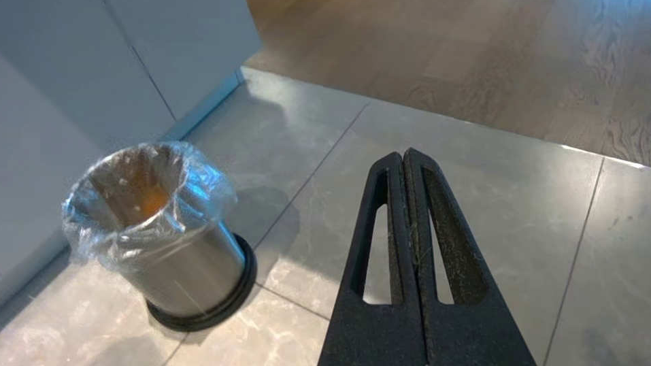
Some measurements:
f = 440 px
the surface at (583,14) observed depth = 49.0 inches.
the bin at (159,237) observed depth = 25.5 inches.
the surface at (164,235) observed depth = 25.6 inches.
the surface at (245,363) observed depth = 30.8 inches.
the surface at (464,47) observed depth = 48.9 inches.
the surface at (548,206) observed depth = 33.5 inches.
